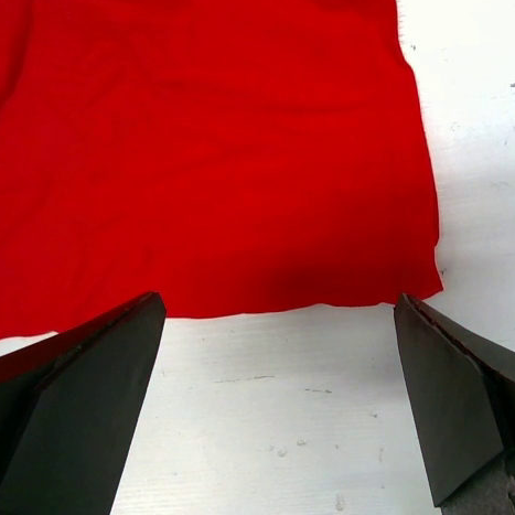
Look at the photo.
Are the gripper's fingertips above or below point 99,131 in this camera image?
below

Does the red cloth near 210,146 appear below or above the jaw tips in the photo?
above

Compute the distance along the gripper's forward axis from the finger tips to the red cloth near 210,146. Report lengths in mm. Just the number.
107

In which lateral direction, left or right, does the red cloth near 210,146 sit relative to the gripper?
left

